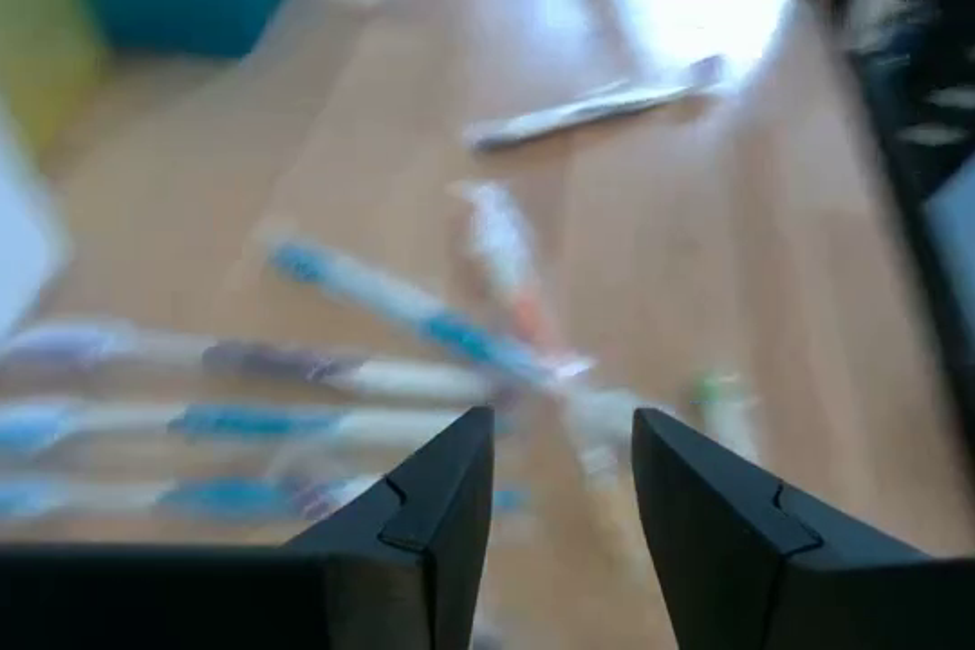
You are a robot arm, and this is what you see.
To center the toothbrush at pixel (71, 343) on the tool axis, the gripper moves 173 millimetres to the left and 23 millimetres down.
